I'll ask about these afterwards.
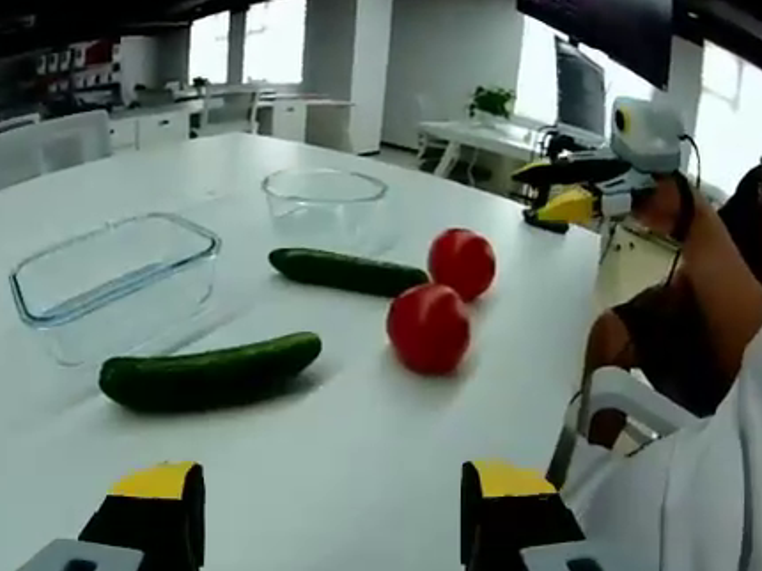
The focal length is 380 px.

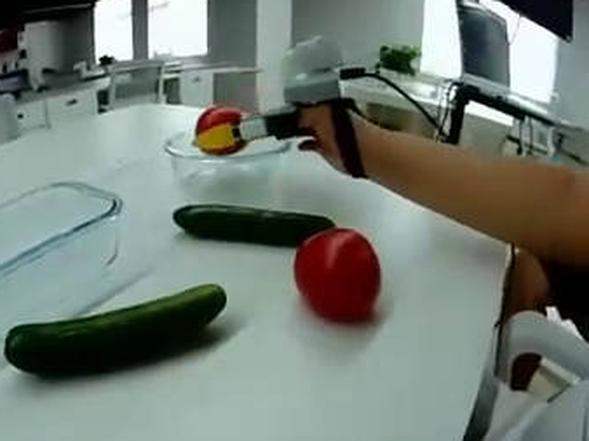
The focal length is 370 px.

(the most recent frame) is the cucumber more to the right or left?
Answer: left
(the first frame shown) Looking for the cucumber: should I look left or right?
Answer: left
